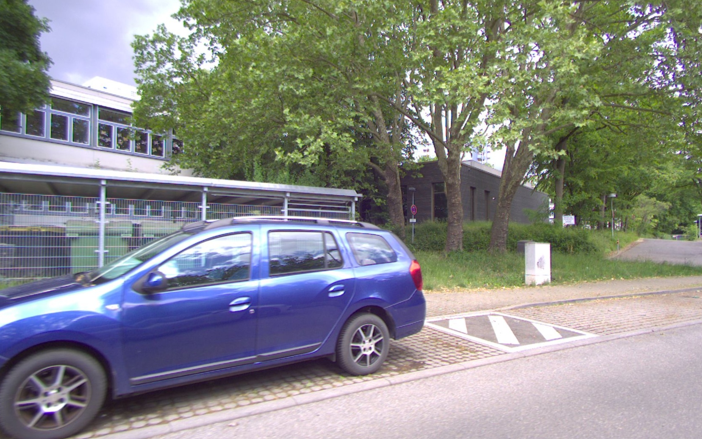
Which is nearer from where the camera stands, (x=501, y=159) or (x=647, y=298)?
(x=647, y=298)

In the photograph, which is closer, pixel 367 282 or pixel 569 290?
pixel 367 282

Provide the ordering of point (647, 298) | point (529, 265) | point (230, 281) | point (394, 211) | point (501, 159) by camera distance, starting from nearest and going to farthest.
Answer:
point (230, 281)
point (647, 298)
point (529, 265)
point (501, 159)
point (394, 211)

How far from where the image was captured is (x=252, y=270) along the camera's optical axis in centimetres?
365

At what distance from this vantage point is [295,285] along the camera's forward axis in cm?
375

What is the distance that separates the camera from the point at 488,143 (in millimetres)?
9140

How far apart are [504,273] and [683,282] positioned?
15.9ft

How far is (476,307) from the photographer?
7.61m

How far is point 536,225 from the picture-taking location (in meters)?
29.5

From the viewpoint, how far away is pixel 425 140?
101 feet

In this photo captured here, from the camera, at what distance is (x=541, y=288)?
391 inches

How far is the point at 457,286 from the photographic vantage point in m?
9.99

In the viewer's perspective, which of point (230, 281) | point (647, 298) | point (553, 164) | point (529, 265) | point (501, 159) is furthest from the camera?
point (553, 164)

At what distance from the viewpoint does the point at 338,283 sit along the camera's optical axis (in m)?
3.97

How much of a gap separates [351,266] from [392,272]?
508mm

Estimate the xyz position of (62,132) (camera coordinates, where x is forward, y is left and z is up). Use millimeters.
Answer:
(27116, 19017, 5500)

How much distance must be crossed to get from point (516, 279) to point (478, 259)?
3664mm

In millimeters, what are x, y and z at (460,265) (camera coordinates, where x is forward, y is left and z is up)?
(13665, -3564, -1428)

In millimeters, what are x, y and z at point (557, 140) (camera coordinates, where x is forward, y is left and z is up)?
(30300, -14763, 5396)

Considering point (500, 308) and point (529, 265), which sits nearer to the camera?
point (500, 308)

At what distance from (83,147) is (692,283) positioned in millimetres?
28382

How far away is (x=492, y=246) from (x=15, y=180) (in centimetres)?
1697

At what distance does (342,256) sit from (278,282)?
77 cm
